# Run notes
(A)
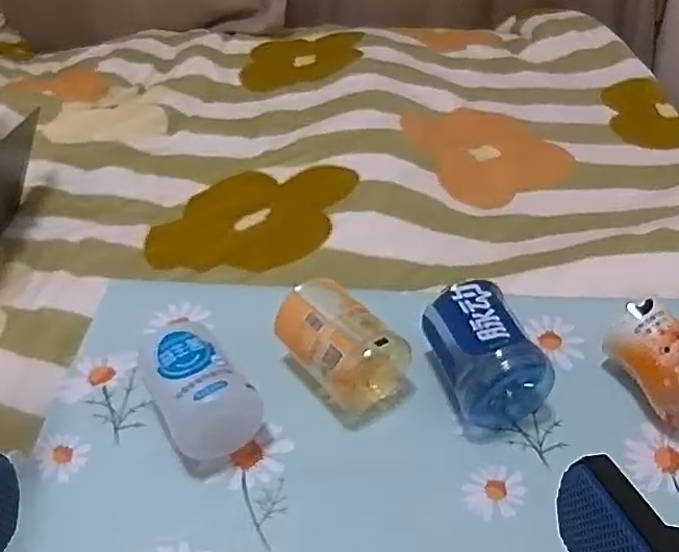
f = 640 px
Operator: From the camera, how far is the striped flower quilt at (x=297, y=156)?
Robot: around 39.4 inches
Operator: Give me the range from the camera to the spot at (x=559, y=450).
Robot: around 15.9 inches
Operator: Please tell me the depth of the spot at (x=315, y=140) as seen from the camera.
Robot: around 40.0 inches
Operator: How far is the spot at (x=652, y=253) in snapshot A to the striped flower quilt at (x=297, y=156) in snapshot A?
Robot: around 21.9 inches
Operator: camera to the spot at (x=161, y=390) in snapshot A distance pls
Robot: around 15.1 inches
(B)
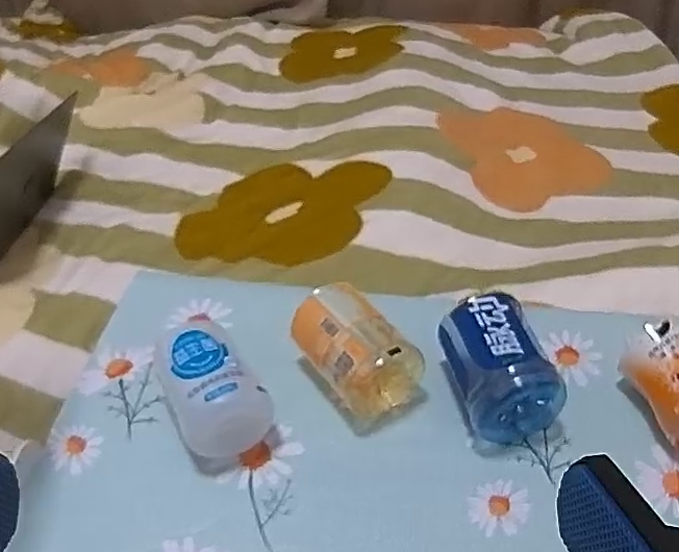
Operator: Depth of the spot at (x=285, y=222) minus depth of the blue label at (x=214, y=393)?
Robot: around 20.1 inches
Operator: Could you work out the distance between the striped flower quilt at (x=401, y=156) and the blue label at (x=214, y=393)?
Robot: around 25.2 inches
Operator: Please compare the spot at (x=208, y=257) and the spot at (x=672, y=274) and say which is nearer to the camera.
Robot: the spot at (x=672, y=274)
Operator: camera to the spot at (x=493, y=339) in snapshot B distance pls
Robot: around 16.0 inches
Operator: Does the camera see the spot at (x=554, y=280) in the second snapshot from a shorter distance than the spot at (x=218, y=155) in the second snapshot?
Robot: yes
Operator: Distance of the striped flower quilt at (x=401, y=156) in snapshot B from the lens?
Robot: around 37.0 inches
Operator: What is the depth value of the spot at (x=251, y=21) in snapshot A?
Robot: around 56.8 inches
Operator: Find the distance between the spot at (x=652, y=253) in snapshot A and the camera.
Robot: around 27.5 inches
